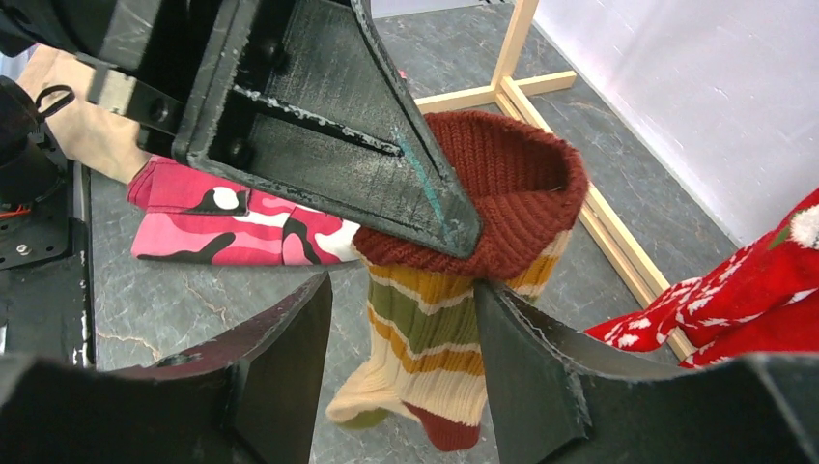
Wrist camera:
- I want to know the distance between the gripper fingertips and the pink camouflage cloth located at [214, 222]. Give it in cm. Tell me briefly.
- The fingertips are 34.0 cm from the pink camouflage cloth located at [214, 222].
